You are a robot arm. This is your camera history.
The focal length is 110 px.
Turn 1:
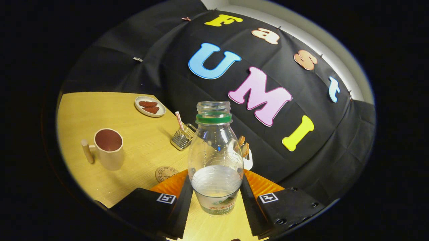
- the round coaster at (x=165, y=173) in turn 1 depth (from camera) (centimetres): 29
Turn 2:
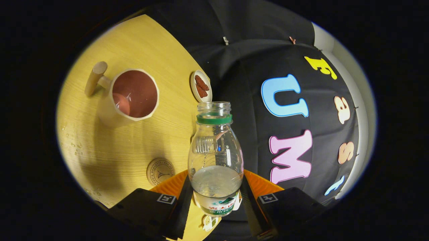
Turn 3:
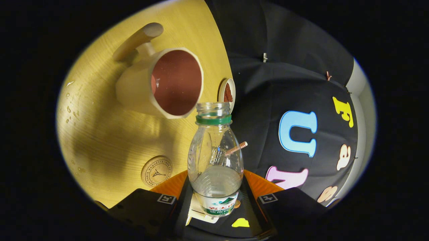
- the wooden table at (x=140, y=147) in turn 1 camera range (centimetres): 33
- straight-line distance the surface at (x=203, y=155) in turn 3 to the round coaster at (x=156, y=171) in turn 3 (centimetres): 20
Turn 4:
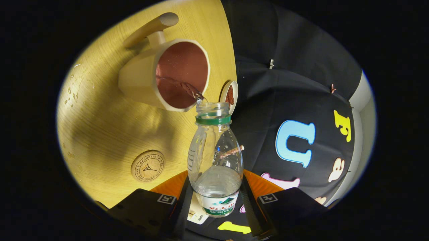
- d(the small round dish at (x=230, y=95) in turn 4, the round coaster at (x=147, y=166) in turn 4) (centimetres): 54
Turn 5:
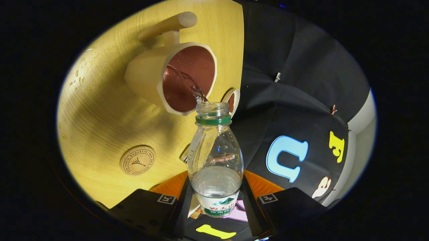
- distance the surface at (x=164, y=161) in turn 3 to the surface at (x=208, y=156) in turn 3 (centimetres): 20
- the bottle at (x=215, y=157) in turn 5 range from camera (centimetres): 10
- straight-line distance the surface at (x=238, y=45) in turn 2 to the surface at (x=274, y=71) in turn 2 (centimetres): 44
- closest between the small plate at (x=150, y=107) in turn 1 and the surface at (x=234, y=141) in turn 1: surface at (x=234, y=141) in turn 1
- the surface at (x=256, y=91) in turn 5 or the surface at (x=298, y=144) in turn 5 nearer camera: surface at (x=298, y=144) in turn 5
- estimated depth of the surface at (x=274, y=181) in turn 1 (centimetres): 72
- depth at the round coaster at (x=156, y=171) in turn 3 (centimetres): 21
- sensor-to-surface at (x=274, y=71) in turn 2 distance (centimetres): 63
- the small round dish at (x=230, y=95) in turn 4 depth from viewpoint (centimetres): 59
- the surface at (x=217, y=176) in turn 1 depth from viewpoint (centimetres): 9
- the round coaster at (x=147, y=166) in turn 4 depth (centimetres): 20
